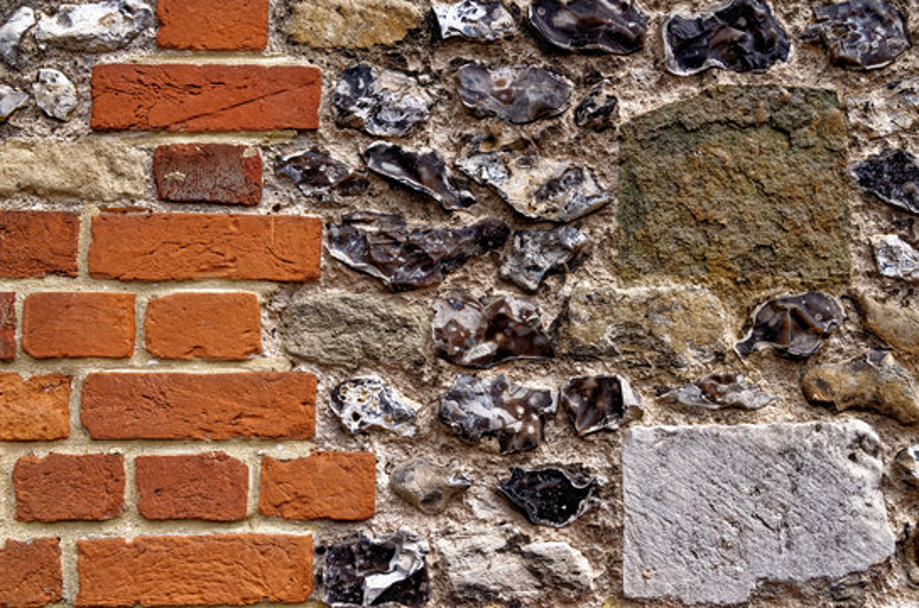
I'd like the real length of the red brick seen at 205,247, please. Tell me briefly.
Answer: End to end, the red brick seen at 205,247 spans about 0.22 metres.
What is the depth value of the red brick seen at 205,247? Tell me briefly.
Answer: In camera coordinates, the red brick seen at 205,247 has a depth of 1.24 metres.
